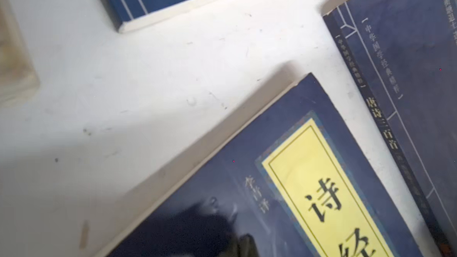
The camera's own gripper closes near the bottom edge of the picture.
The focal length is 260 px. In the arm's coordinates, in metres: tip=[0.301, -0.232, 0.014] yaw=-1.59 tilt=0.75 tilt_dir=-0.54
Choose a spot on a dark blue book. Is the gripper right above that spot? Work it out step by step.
Dark blue book: at (431, 35)
Spot straight below the gripper: (223, 238)
Error right in the picture ≈ 0.131 m
Error up in the picture ≈ 0.098 m
Picture right, in the arm's axes = (cos(yaw), sin(yaw)) = (cos(-1.59), sin(-1.59)) = (-0.019, -1.000)
Picture up, in the arm's axes = (-sin(yaw), cos(yaw)) = (1.000, -0.019)
Move = error right · picture right + error up · picture up = 0.131 · (-0.019, -1.000) + 0.098 · (1.000, -0.019) = (0.096, -0.133) m
Target = tip + move = (0.301, -0.232) + (0.096, -0.133) = (0.397, -0.365) m
Length of the move = √(0.096² + (-0.133)²) = 0.164 m
Lined up (within 0.02 m)? 0.164 ≥ 0.02, so no
